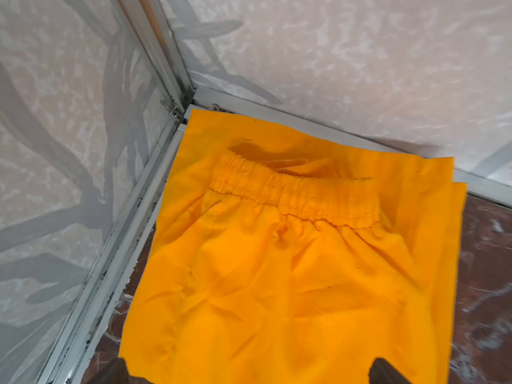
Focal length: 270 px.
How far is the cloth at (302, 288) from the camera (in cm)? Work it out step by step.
Physical size: about 29.3 cm
Opposite edges: (149, 258), (452, 319)
Size in pixels = sqrt((452 - 149)^2 + (319 - 258)^2) = 309 px
Distance from the camera = focal length * physical size / size in pixels = 270 * 29.3 / 309 = 25.6 cm
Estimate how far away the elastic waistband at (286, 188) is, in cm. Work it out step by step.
Physical size: about 15.9 cm
Opposite edges: (213, 174), (379, 206)
Size in pixels = sqrt((379 - 213)^2 + (206 - 174)^2) = 169 px
Distance from the camera = focal length * physical size / size in pixels = 270 * 15.9 / 169 = 25.4 cm
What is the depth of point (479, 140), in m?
0.267
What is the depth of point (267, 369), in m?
0.219
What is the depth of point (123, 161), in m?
0.350
